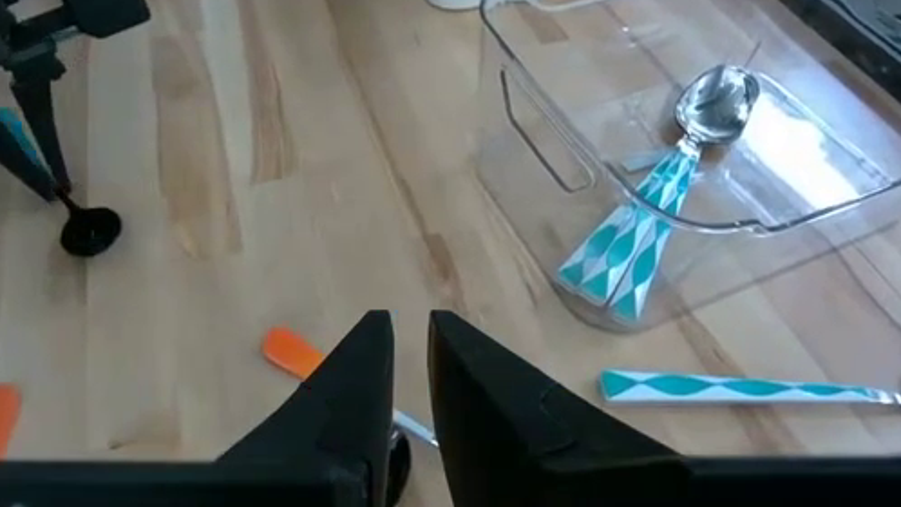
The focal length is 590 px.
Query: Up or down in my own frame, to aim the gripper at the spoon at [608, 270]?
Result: down
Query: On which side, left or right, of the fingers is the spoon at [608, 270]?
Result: right
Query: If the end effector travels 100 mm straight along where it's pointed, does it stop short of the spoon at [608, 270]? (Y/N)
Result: Y
